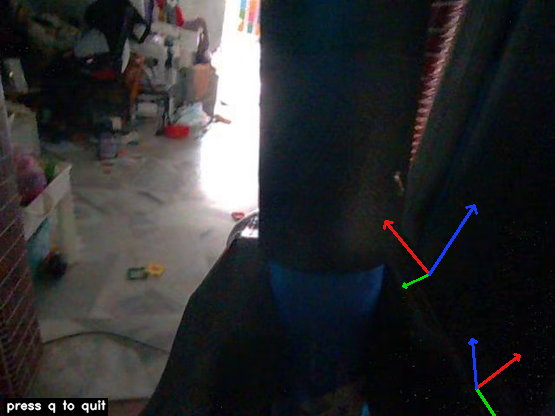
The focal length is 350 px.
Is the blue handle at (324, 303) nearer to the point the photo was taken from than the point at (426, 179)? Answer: yes
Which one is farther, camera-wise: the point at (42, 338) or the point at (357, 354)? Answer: point at (42, 338)
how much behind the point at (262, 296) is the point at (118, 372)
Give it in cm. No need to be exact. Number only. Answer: 90
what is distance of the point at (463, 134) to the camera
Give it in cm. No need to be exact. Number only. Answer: 78
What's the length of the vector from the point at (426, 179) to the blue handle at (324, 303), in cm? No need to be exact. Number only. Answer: 84
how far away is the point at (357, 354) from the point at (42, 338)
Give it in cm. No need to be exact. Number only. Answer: 123
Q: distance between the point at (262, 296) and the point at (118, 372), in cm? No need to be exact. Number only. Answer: 109
